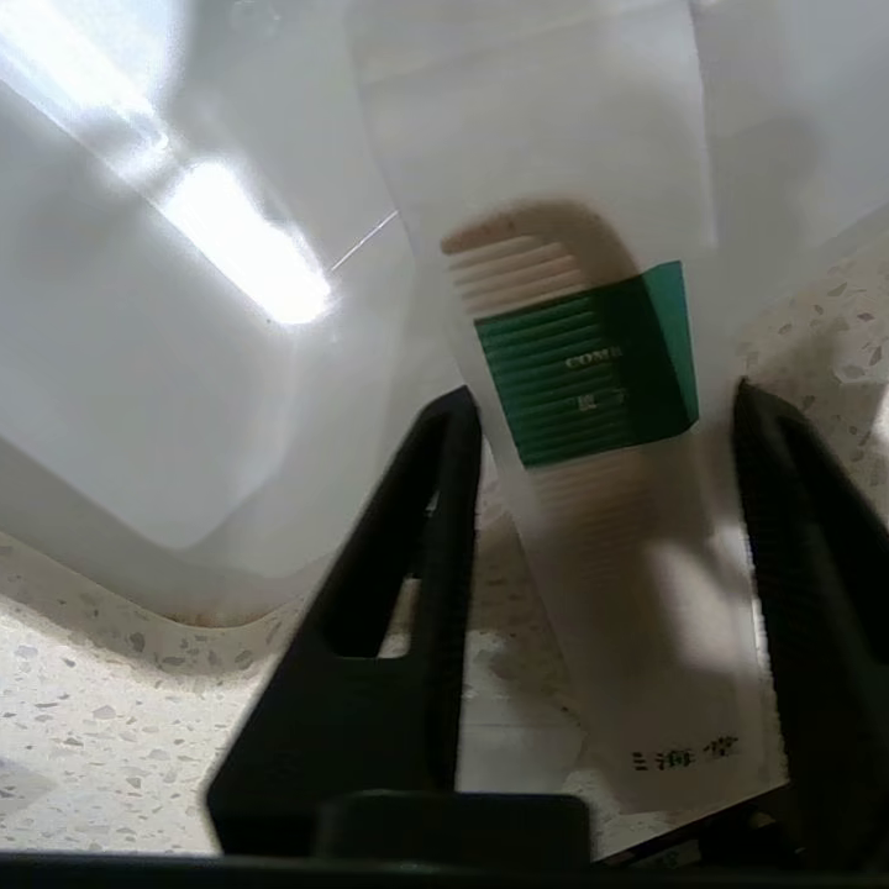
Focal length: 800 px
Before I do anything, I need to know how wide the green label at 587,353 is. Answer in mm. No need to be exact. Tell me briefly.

Somewhere near 30 millimetres.

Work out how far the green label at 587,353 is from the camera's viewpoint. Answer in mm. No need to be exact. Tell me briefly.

Roughly 117 millimetres from the viewpoint.

